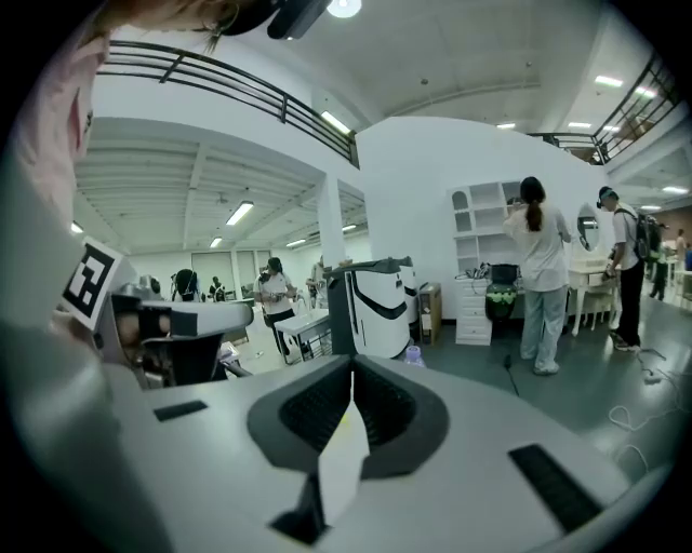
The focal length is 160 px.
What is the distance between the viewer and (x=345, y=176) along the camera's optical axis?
228.3 centimetres

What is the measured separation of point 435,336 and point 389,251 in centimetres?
141.6

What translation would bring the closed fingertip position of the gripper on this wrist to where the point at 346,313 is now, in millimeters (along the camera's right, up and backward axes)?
(-52, -294, -1283)

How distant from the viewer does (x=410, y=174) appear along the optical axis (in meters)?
2.17

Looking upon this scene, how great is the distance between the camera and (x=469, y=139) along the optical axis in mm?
1585

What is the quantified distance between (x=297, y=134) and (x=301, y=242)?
4237mm

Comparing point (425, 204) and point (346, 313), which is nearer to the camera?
point (346, 313)

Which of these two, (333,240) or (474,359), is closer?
(474,359)

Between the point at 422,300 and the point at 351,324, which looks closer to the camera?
the point at 351,324

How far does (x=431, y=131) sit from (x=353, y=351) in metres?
3.17

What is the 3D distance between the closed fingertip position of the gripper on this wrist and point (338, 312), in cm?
137.3

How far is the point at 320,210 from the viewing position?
203.2cm

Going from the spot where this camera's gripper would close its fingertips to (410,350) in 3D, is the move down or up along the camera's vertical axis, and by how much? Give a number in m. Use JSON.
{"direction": "down", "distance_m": 0.118}

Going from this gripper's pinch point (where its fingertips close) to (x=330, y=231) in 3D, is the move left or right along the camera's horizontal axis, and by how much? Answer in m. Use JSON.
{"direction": "left", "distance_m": 0.281}

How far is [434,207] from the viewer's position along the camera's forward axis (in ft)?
6.69

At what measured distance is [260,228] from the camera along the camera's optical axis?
3.87 meters

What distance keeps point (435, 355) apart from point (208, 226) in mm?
5137

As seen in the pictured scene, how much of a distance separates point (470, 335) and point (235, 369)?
2056 millimetres

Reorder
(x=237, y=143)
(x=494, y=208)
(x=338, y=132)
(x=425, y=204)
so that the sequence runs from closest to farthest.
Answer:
(x=237, y=143)
(x=494, y=208)
(x=425, y=204)
(x=338, y=132)

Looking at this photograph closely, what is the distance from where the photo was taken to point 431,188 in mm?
2016

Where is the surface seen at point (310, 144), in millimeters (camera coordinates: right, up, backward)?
(-555, 1699, -1752)

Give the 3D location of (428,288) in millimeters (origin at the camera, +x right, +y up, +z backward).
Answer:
(866, -172, -1768)

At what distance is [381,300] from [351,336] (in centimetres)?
42.6

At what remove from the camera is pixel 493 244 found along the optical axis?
1614 millimetres

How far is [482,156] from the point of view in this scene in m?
1.54

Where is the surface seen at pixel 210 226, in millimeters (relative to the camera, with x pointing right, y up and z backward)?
(-3553, 1188, -3178)

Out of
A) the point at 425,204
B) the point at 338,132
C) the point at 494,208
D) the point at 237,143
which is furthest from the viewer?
the point at 338,132
